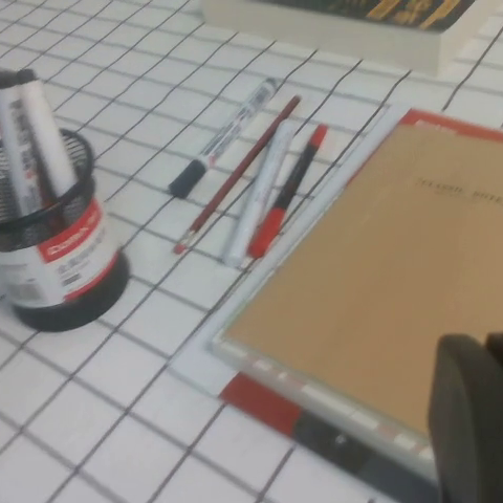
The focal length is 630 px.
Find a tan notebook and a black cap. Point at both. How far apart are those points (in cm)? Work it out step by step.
Tan notebook: pixel (447, 236), depth ≈ 38.1 cm
Black cap: pixel (187, 180), depth ≈ 49.3 cm
Offset across the image ≈ 17.2 cm
Depth offset = 49.3 - 38.1 = 11.2 cm
Distance = sqrt(offset across the image^2 + depth offset^2) = sqrt(17.2^2 + 11.2^2) = 20.5 cm
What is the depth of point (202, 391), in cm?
36.7
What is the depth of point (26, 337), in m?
0.421
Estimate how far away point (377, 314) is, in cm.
35.2
